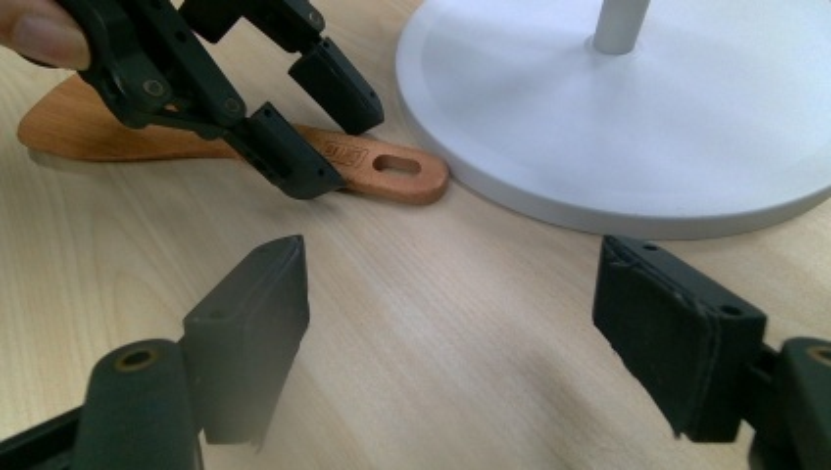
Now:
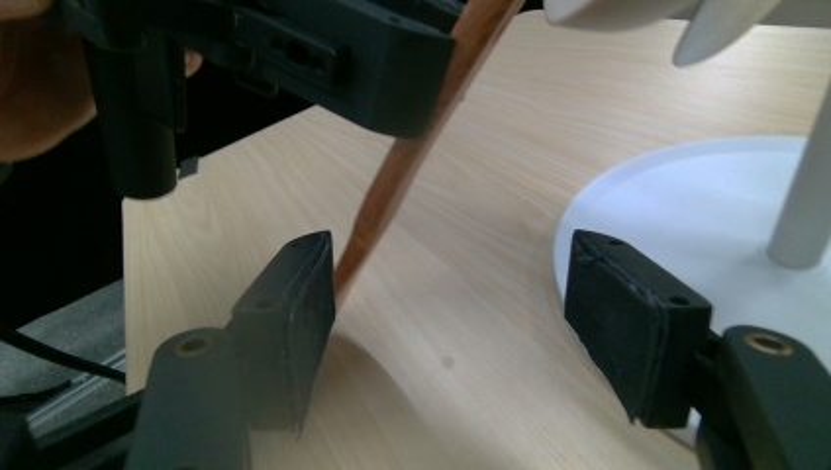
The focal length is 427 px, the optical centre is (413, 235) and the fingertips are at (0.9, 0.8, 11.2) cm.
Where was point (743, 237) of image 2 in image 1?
[573, 30]
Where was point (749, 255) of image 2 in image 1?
[579, 46]
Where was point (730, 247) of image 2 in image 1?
[563, 40]
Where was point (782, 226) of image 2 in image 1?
[604, 17]
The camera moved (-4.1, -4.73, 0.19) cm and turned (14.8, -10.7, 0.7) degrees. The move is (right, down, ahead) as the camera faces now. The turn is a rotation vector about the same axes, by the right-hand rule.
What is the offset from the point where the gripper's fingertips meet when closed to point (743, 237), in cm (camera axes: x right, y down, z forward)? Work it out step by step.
In image 1: (573, 30)
Lens distortion: small
Corrected for the turn = (573, 30) rotated by (-14.8, 10.7, -0.7) degrees = (651, 139)
Disparity in y = 139 - 237 = -98 px
Pixels from centre = 139 - 235 = -96 px
Depth = (focal length * move down - pixels from centre * move ahead) / disparity = (427 * (-4.73) - (-96) * 0.19) / (-98) = (-2019.71 - (-18.24)) / (-98) = -2001.47 / (-98) = 20.4 cm
Right of the camera ~ 16.0 cm
Down from the camera ~ 0.1 cm
From the fingertips = (right, down, depth) - fingertips = (16.0, 0.1, 20.4) - (0.9, 0.8, 11.2) = (15.1, -0.7, 9.2) cm
Would closing now pinch that exact spot? no
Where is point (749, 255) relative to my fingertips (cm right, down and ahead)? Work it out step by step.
In image 1: (579, 46)
Lens distortion: small
Corrected for the turn = (579, 46) rotated by (-14.8, 10.7, -0.7) degrees = (659, 154)
Disparity in y = 154 - 255 = -101 px
Pixels from centre = 154 - 235 = -81 px
Depth = (focal length * move down - pixels from centre * move ahead) / disparity = (427 * (-4.73) - (-81) * 0.19) / (-101) = (-2019.71 - (-15.39)) / (-101) = -2004.32 / (-101) = 19.8 cm
Right of the camera ~ 15.8 cm
Down from the camera ~ 1.0 cm
From the fingertips = (right, down, depth) - fingertips = (15.8, 1.0, 19.8) - (0.9, 0.8, 11.2) = (14.9, 0.2, 8.6) cm
Would closing now pinch that exact spot? no
